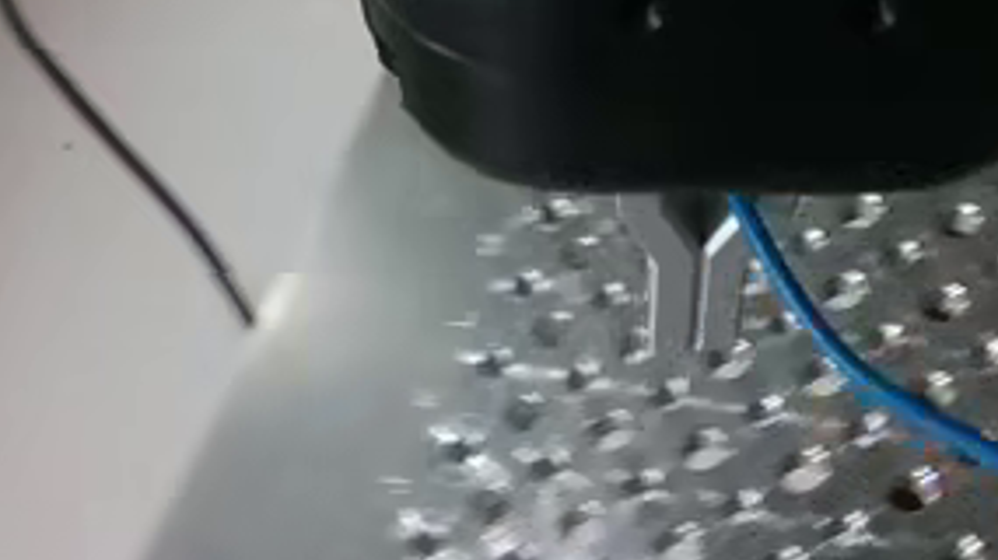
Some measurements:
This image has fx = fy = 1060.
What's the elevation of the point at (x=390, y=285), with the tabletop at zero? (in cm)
0.0

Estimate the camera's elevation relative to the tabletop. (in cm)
20.0

